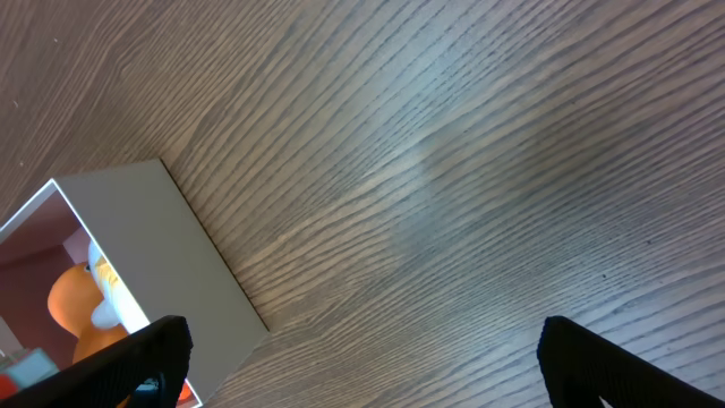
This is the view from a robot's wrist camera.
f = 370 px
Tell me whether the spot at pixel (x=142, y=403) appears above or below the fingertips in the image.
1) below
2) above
1)

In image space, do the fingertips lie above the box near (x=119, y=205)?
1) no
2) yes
1)

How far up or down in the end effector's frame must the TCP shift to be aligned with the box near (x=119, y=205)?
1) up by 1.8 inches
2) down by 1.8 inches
2)

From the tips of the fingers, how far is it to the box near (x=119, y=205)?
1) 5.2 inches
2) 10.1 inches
2)

